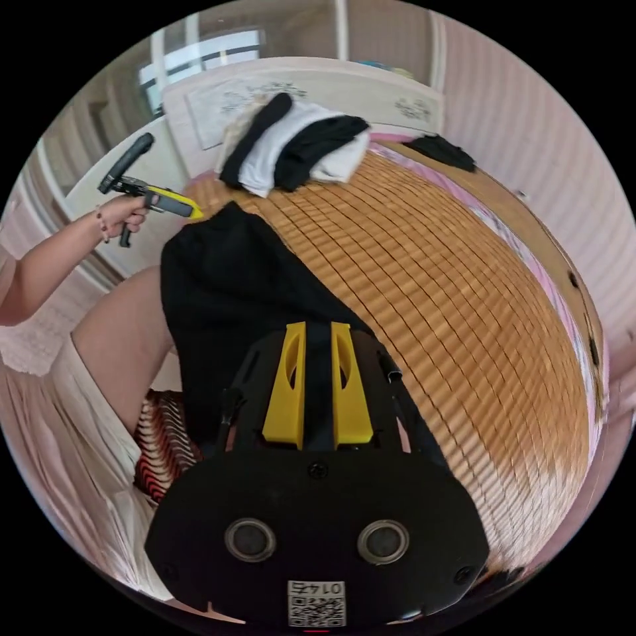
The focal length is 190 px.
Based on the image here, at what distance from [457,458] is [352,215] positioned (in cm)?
55.4

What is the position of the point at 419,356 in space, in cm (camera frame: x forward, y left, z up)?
(27.9, -16.4, -5.0)

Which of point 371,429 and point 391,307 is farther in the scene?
point 391,307

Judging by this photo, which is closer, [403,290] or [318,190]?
[403,290]

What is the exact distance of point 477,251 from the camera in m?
0.380

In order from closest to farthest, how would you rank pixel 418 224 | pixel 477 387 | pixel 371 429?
pixel 371 429, pixel 477 387, pixel 418 224

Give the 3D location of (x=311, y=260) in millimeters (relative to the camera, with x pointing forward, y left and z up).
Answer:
(358, 16, 129)

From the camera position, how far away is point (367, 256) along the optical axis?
0.366m

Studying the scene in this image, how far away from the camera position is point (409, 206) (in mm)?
446

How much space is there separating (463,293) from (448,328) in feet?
0.351

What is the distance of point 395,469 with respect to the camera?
43 millimetres

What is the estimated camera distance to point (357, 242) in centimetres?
38.3

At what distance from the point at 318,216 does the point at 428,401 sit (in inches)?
18.15

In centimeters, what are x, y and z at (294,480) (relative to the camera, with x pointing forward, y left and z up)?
(4.1, 0.7, -4.3)

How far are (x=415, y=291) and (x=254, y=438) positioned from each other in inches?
14.17

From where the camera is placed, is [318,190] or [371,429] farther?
[318,190]

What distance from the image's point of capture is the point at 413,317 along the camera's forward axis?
30.9 cm

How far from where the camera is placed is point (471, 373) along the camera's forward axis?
26.4 cm

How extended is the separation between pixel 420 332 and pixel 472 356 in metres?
0.120

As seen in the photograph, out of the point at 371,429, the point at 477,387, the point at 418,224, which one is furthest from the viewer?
the point at 418,224

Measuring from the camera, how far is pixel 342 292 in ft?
1.075

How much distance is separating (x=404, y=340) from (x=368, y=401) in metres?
0.251

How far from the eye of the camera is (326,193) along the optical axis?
467 millimetres
